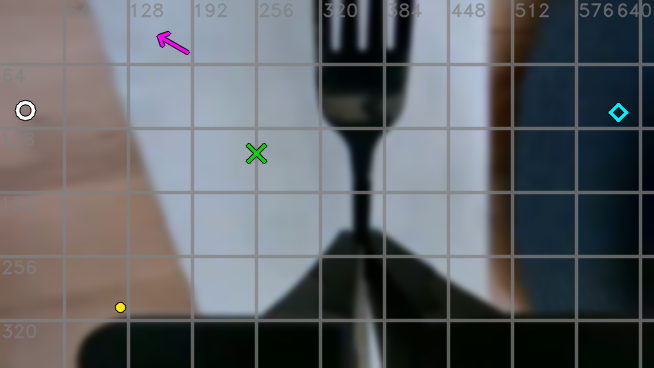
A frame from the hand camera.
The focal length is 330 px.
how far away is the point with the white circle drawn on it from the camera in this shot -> 118 millimetres.
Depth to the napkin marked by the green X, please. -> 133 millimetres.
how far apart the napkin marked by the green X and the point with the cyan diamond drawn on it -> 157 millimetres.
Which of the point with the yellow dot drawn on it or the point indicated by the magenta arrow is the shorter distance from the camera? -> The point indicated by the magenta arrow.
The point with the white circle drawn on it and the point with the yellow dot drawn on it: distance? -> 90 millimetres.
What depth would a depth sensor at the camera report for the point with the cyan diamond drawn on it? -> 143 millimetres.
